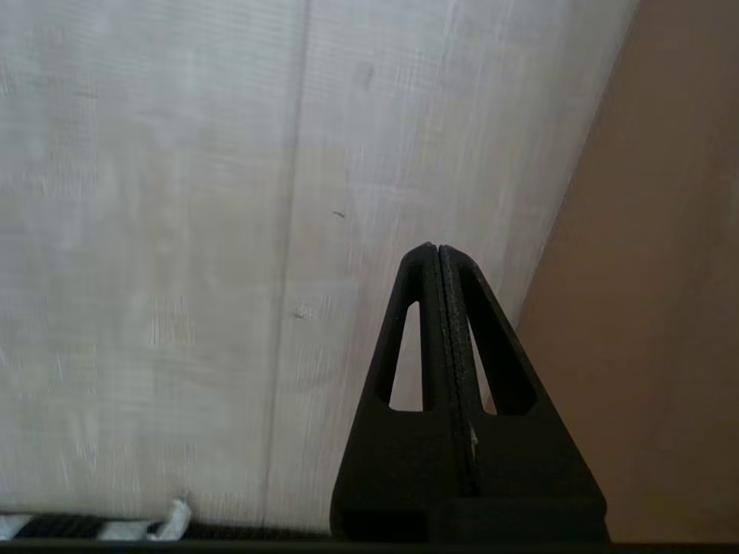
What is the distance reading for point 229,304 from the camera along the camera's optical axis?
22.9cm

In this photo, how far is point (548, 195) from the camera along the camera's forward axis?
0.212 m

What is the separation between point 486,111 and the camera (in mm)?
198

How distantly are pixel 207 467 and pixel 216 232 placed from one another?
0.431 ft

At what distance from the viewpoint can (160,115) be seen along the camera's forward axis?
196 mm

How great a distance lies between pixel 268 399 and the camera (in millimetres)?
250

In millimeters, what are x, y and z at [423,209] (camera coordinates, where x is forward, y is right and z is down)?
(213, 23, -29)

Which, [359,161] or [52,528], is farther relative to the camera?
[52,528]

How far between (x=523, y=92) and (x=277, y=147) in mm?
100

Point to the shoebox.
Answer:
[716, 270]

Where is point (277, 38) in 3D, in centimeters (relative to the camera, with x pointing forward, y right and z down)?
(18.5, -3.4, -8.8)

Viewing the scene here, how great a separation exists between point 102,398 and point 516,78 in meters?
0.238

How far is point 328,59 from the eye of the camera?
18.9cm

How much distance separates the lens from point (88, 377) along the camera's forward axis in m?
0.242

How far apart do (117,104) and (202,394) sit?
135 millimetres

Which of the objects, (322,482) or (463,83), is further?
(322,482)

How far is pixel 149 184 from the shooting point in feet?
0.677
